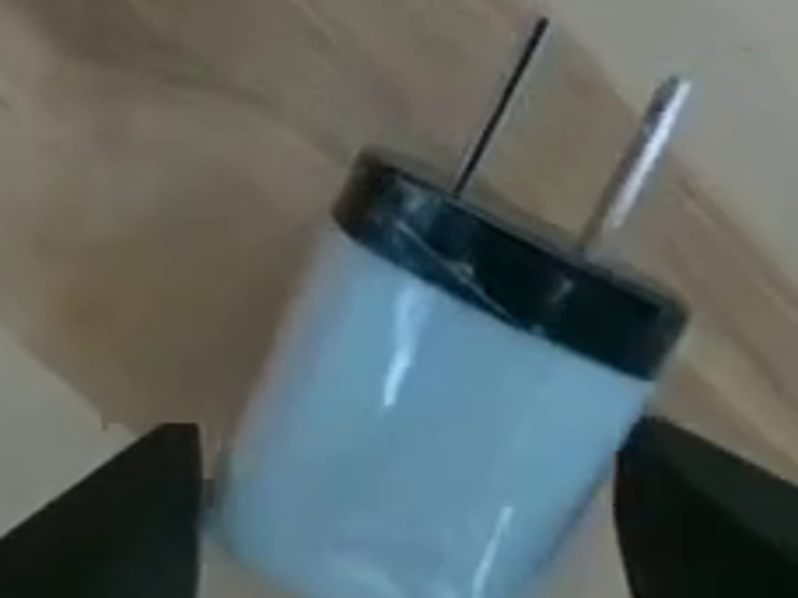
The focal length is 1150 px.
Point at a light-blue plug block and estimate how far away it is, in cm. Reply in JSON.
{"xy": [439, 417], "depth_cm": 8.8}
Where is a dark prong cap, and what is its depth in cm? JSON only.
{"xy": [505, 260], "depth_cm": 8.6}
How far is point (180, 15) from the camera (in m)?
0.122
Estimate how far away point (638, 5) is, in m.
0.121
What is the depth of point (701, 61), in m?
0.122
